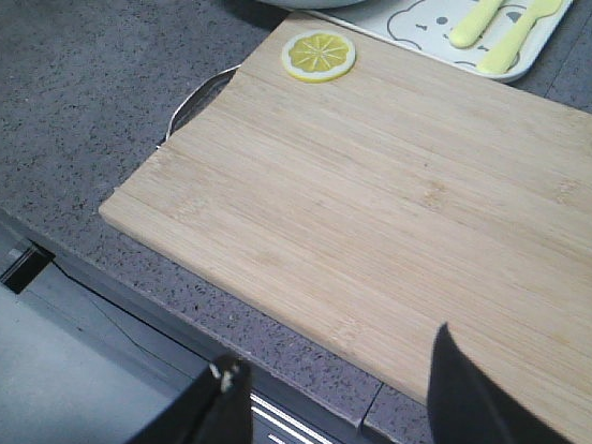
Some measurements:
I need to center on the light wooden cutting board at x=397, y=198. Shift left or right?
right
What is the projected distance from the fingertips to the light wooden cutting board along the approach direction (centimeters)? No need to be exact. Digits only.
24
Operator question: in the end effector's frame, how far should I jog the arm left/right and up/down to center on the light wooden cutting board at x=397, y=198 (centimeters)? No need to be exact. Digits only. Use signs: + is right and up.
(4, -2)
